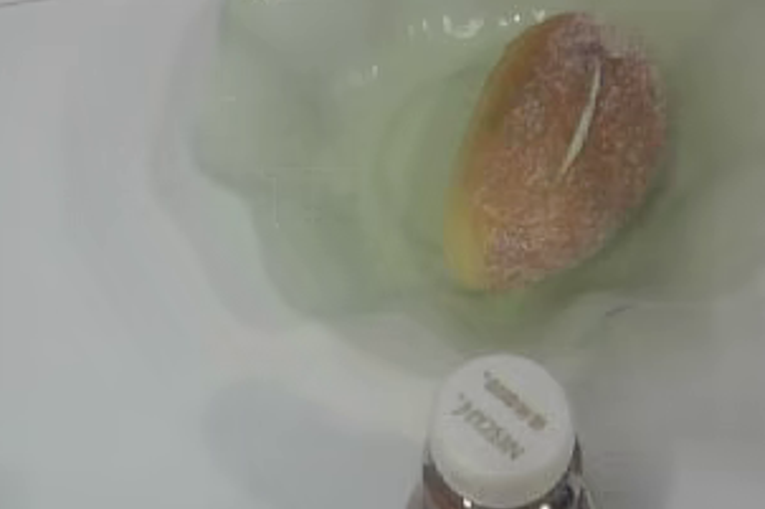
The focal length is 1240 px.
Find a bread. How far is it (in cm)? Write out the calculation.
Position in the image: (561, 153)
Endpoints: (513, 287), (607, 27)
Size in pixels = √((607 − 513)² + (287 − 27)²) = 276 px
Real size ≈ 9.8 cm
Distance = focal length × real size ÷ size in pixels = 1240 × 9.8 ÷ 276 = 44.0 cm
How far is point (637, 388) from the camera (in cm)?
44.3
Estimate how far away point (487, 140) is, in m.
0.428
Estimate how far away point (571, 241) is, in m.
0.426
